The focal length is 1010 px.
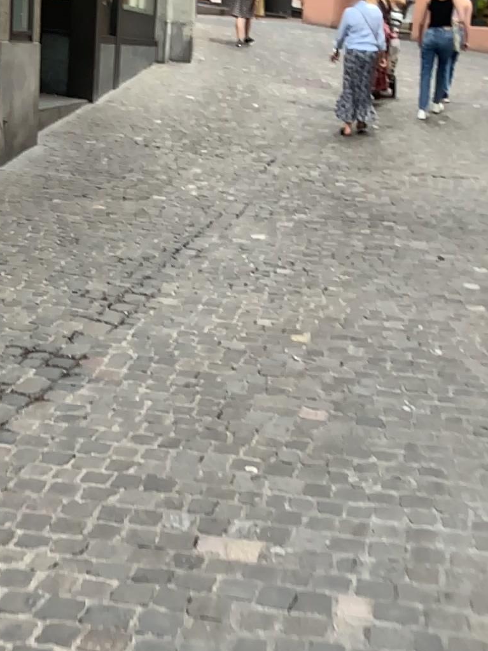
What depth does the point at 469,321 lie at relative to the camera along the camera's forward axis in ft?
16.0

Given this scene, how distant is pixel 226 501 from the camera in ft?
9.83

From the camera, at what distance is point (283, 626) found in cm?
239

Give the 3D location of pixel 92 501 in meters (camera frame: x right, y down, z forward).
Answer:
(-0.43, 0.51, 2.95)

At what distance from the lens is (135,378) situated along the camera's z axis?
155 inches

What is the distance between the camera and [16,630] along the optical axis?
7.60ft

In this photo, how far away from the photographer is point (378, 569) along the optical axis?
2677 mm

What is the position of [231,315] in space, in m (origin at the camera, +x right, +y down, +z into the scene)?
(-0.06, -0.04, 4.74)

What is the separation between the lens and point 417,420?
369 cm

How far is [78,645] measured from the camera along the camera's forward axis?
7.45 feet

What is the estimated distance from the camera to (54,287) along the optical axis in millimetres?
5014
